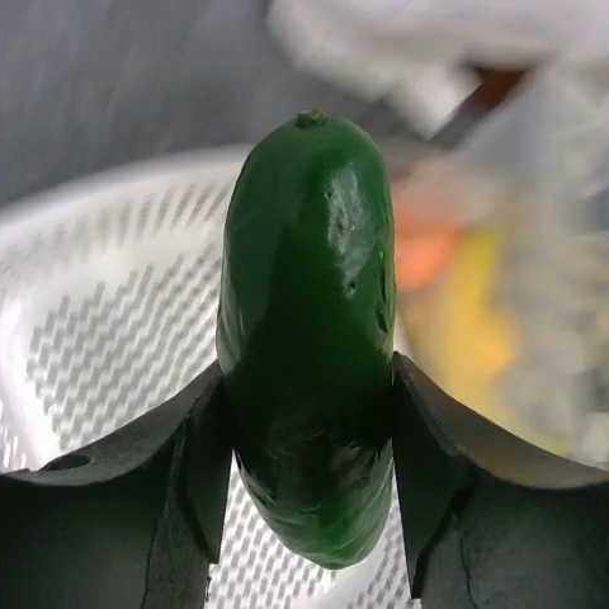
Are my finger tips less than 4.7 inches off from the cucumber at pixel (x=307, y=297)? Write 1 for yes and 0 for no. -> 1
